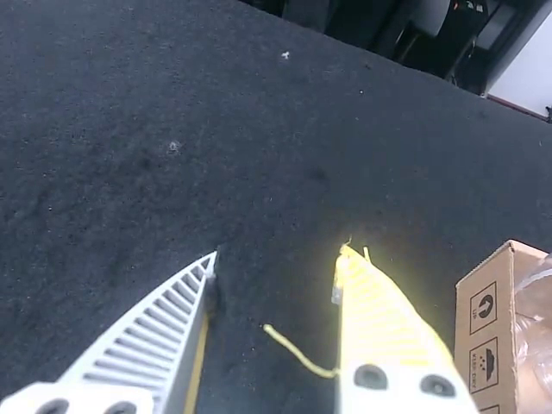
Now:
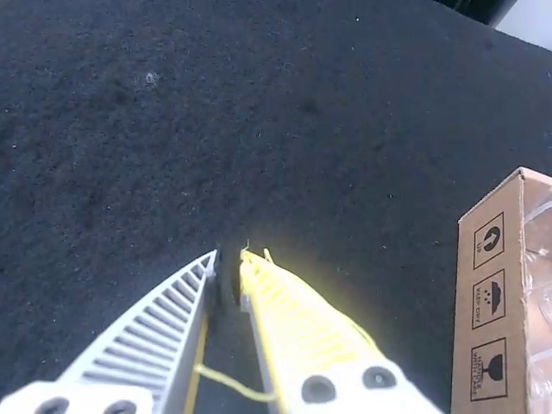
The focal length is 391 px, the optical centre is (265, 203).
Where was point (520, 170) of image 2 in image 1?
[510, 242]
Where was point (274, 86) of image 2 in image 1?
[285, 154]
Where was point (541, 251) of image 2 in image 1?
[536, 317]
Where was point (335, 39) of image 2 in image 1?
[341, 110]
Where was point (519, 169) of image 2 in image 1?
[509, 242]
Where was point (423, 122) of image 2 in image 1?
[422, 189]
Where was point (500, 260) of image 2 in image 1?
[493, 327]
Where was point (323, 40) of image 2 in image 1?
[329, 111]
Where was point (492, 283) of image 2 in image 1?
[487, 350]
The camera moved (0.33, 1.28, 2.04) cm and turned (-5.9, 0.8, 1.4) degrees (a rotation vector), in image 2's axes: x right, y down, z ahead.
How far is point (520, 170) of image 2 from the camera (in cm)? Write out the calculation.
Same point in image 1: (510, 242)
Lens distortion: small
Without the rotation = (510, 242) rotated by (5.9, -0.8, -1.4) degrees = (502, 196)
Disparity in y = 196 - 170 = 26 px
Pixels from centre = 196 - 203 = -7 px
Depth = (focal length · move down - pixels from centre · move ahead) / disparity = (391 · 1.28 - (-7) · 2.04) / 26 = (500.48 - (-14.28)) / 26 = 514.76 / 26 = 19.8 cm
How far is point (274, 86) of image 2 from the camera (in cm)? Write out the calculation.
Same point in image 1: (285, 154)
Lens distortion: small
Without the rotation = (285, 154) rotated by (5.9, -0.8, -1.4) degrees = (278, 112)
Disparity in y = 112 - 86 = 26 px
Pixels from centre = 112 - 203 = -91 px
Depth = (focal length · move down - pixels from centre · move ahead) / disparity = (391 · 1.28 - (-91) · 2.04) / 26 = (500.48 - (-185.64)) / 26 = 686.12 / 26 = 26.4 cm
